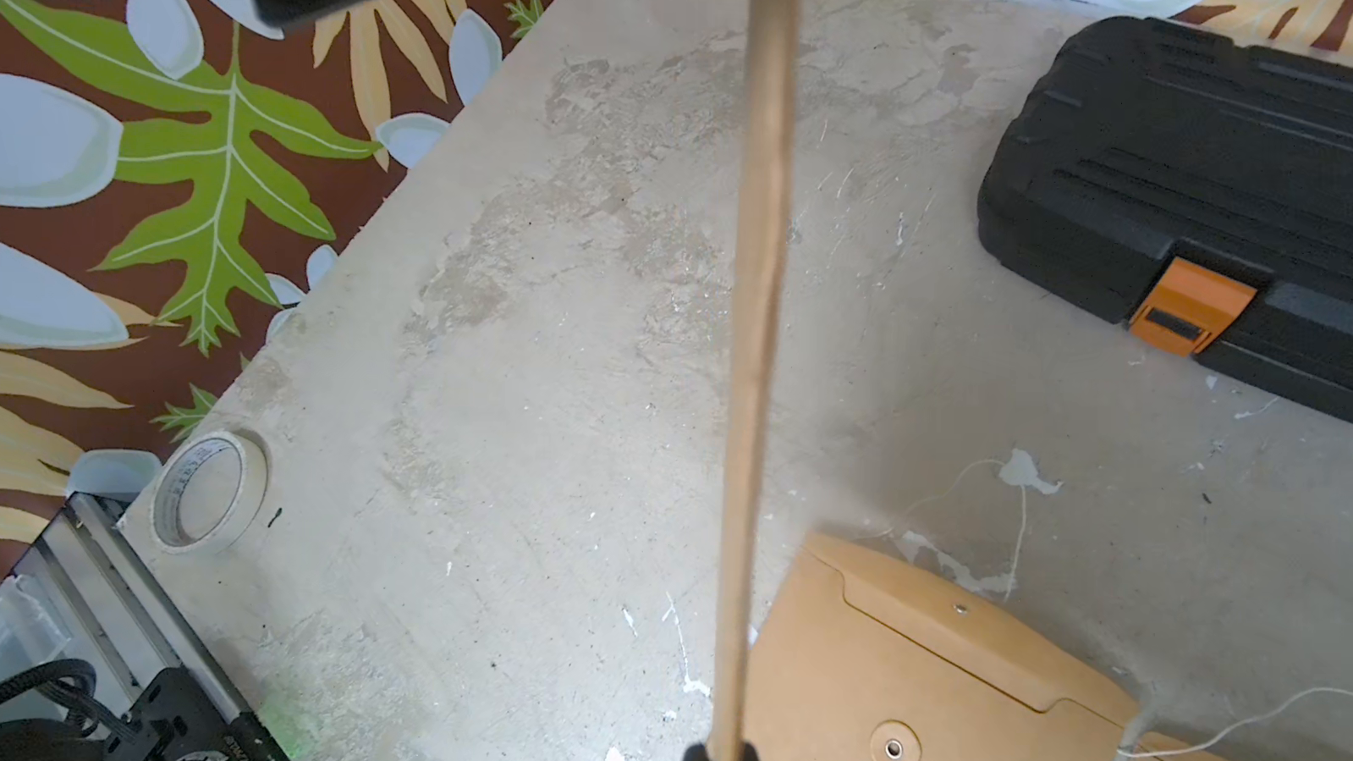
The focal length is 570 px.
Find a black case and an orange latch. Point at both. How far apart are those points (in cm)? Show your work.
Black case: at (1277, 210), depth ≈ 27.4 cm
Orange latch: at (1195, 306), depth ≈ 28.5 cm
Gap across the image ≈ 5.0 cm
Depth gap = 28.5 - 27.4 = 1.1 cm
Distance = √(gap across the image² + depth gap²) = √(5.0² + 1.1²) = 5.1 cm
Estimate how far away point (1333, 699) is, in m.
0.26
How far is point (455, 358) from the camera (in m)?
0.44
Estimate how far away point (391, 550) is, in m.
0.40
